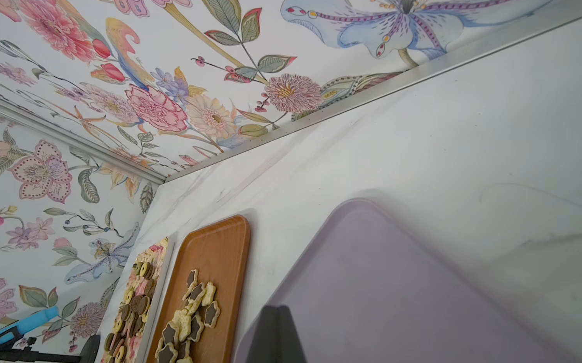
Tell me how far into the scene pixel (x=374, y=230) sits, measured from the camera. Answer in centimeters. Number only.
22.8
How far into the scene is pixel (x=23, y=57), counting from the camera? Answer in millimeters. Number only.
460
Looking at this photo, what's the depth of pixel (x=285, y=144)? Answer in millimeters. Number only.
400
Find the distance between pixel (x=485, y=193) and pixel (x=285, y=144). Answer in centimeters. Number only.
26.3
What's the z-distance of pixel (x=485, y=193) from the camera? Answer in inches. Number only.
7.4
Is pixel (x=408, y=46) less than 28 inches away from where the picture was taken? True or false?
True
